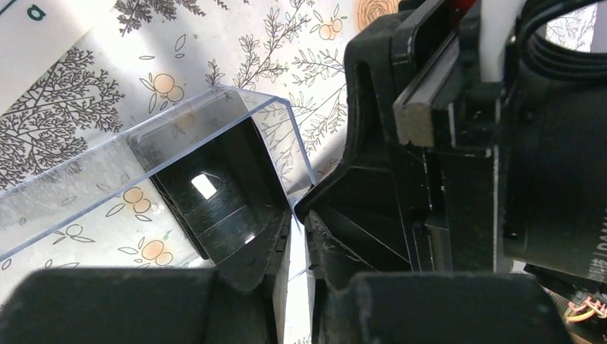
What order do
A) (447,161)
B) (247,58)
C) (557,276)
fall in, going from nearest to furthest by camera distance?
(447,161)
(247,58)
(557,276)

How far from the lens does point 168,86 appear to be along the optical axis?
166 mm

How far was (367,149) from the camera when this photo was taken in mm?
107

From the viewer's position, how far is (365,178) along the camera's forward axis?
0.394 feet

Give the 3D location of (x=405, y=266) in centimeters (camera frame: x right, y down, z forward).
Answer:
(4.0, 3.8, 12.9)

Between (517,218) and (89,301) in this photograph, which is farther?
(517,218)

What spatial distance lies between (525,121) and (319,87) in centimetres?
15.3

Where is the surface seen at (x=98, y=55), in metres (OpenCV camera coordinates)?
(-0.092, -0.052, 0.144)

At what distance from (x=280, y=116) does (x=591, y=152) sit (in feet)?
0.532

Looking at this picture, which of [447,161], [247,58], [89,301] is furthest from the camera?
[247,58]

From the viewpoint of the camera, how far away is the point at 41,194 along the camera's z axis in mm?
146

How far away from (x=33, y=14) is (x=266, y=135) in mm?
123

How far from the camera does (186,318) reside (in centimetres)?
3.3

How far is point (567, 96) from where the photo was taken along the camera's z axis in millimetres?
77

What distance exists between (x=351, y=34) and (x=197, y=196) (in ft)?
0.479

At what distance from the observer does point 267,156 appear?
20.6 centimetres

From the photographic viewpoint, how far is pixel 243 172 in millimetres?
200

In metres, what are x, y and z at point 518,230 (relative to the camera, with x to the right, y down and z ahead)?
(0.056, 0.015, 0.084)

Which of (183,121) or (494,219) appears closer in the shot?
(494,219)

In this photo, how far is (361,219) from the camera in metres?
0.135

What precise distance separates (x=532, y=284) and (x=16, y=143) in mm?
182

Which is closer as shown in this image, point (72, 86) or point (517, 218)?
point (517, 218)

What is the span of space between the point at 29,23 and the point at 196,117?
0.237 feet
